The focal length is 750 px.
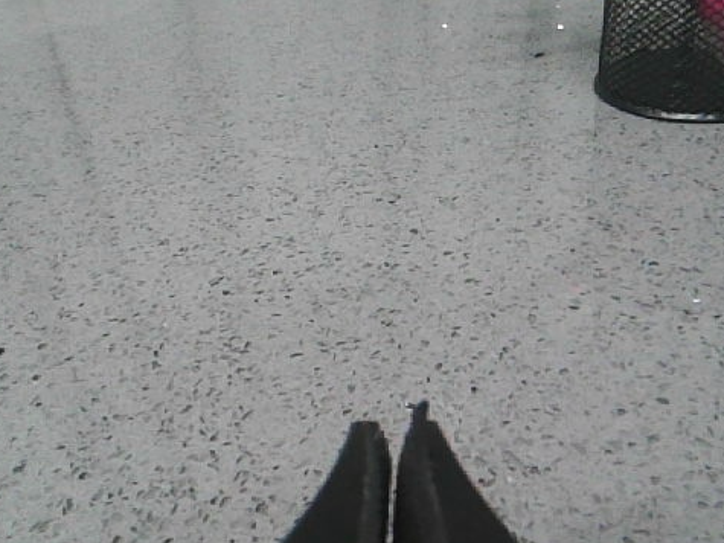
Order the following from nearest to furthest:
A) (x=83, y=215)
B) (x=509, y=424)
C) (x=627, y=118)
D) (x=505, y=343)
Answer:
1. (x=509, y=424)
2. (x=505, y=343)
3. (x=83, y=215)
4. (x=627, y=118)

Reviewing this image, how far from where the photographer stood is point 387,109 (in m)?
0.34

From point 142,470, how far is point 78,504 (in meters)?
0.01

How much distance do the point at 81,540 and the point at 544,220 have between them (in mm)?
163

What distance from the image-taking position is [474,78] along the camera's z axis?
14.17 inches

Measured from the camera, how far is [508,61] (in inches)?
14.70

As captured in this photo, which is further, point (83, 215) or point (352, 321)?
point (83, 215)

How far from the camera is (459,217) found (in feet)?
0.83

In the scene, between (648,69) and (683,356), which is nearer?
(683,356)

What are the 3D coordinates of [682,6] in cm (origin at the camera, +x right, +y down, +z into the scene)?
(12.1, -10.0, 27.7)

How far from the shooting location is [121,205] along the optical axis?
0.936 ft

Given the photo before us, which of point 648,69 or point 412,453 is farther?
point 648,69

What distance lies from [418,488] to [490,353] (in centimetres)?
10.7

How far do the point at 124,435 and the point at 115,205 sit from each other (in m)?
0.12

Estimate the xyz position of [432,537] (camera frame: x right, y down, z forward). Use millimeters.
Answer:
(7, 27, 78)

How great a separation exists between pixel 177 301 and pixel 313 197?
2.73 inches

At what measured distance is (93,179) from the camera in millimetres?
307

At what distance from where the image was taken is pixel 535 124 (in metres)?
0.31

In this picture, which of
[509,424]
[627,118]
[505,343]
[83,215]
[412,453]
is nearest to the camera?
[412,453]

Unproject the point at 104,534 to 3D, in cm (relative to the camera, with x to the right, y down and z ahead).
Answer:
(-5.4, 5.5, 16.1)

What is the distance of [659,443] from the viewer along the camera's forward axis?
16.4cm

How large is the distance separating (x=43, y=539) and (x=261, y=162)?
0.18 metres

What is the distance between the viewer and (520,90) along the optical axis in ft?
1.12
